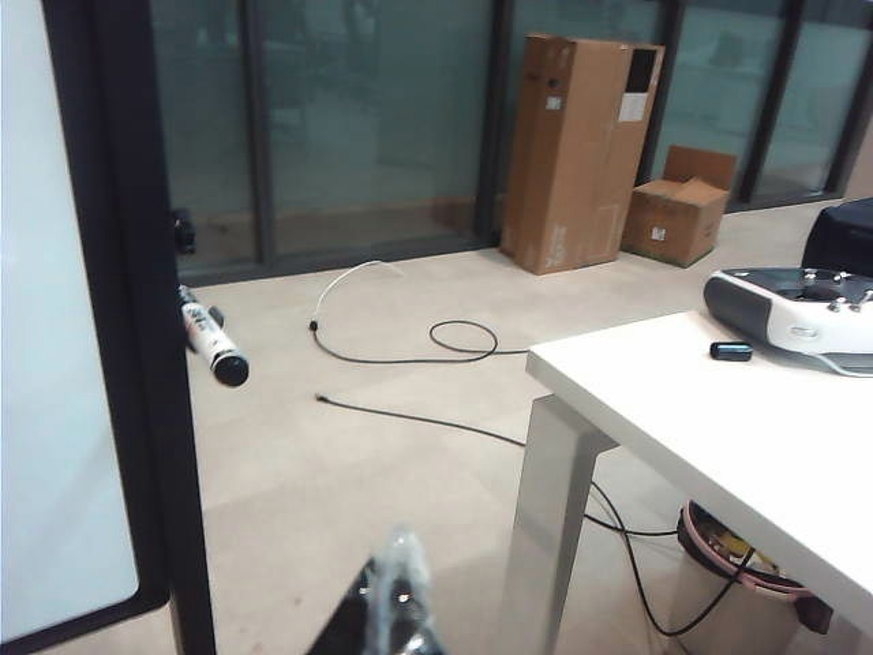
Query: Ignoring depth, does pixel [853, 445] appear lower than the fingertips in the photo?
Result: no
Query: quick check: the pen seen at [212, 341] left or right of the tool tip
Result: left
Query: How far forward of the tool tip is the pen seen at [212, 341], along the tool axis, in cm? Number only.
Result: 17.2
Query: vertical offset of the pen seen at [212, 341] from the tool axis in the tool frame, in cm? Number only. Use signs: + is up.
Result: -7.2
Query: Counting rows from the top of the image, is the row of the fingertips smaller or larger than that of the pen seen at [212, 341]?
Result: larger
